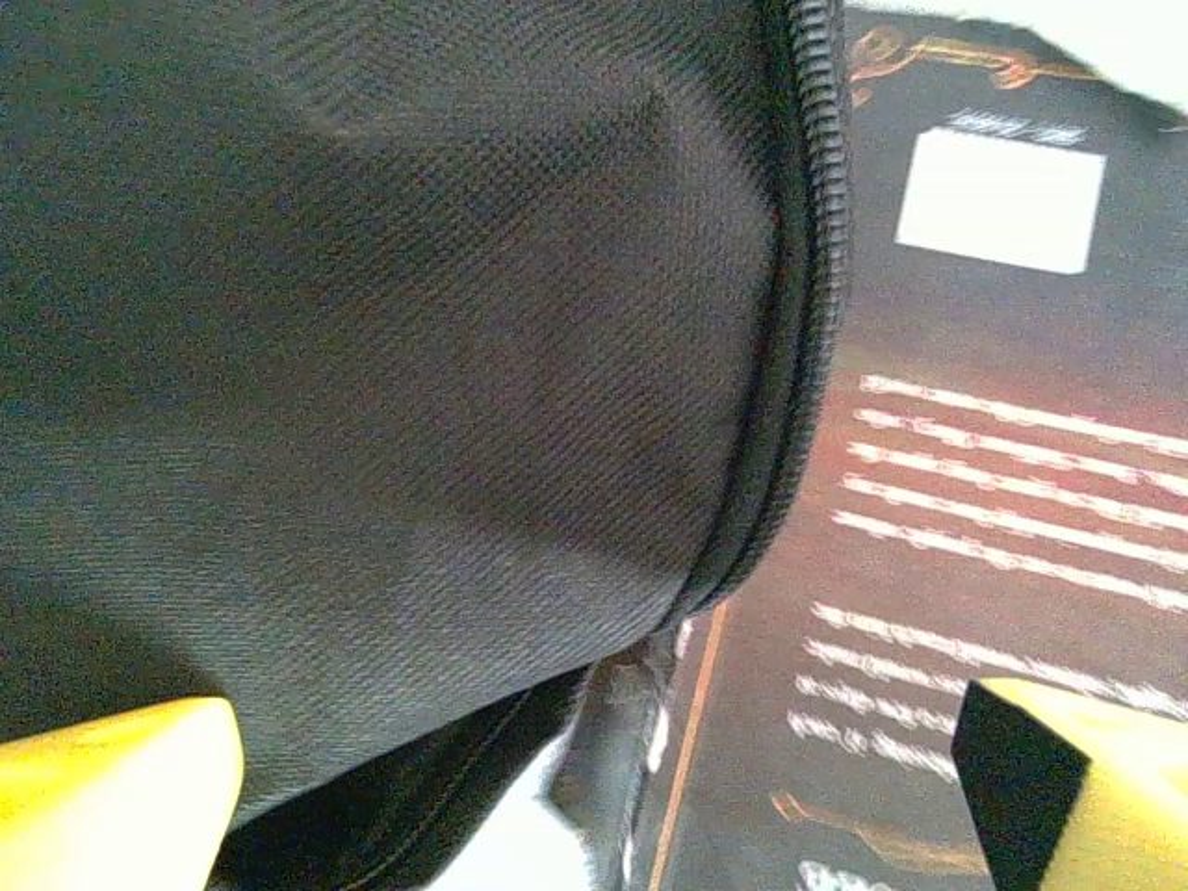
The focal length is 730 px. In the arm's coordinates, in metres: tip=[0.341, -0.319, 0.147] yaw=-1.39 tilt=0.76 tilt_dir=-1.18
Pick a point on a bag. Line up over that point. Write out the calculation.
Bag: at (422, 314)
Spot straight below the gripper: (510, 659)
Gap right in the image ≈ -0.007 m
Gap up in the image ≈ 0.050 m
Image right, in the arm's axes = (cos(yaw), sin(yaw)) = (cos(-1.39), sin(-1.39)) = (0.180, -0.984)
Image up, in the arm's axes = (-sin(yaw), cos(yaw)) = (0.984, 0.180)
Move = gap right × image right + gap up × image up = -0.007 × (0.180, -0.984) + 0.050 × (0.984, 0.180) = (0.048, 0.016) m
Target = tip + move = (0.341, -0.319) + (0.048, 0.016) = (0.389, -0.303) m
Distance to move = √(0.048² + 0.016²) = 0.051 m
Lined up already (within 0.02 m)? 0.051 ≥ 0.02, so no
